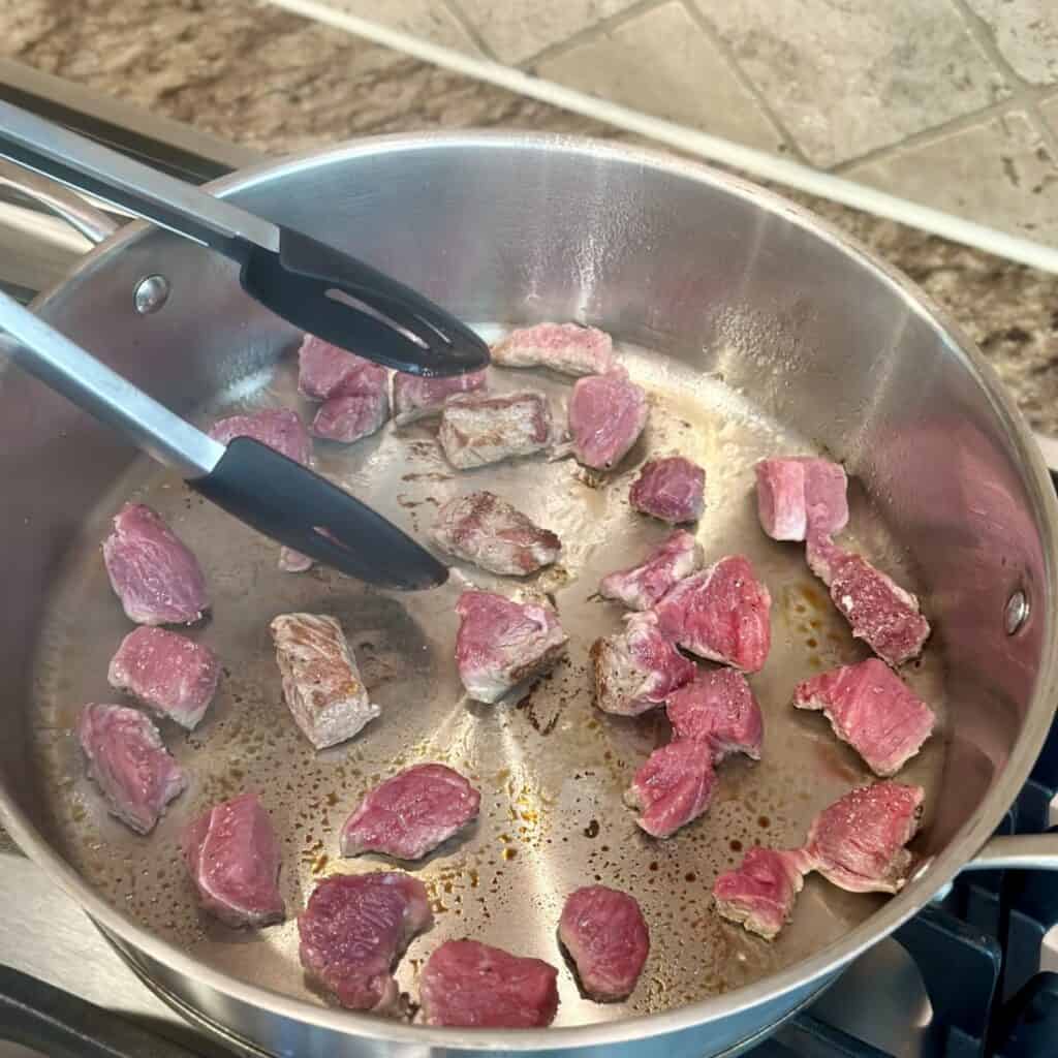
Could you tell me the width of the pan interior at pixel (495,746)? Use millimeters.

285 millimeters

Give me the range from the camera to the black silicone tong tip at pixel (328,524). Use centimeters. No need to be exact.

55 centimeters

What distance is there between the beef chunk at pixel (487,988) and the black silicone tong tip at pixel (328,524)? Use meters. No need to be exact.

0.14 meters

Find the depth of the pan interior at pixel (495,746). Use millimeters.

584 millimeters

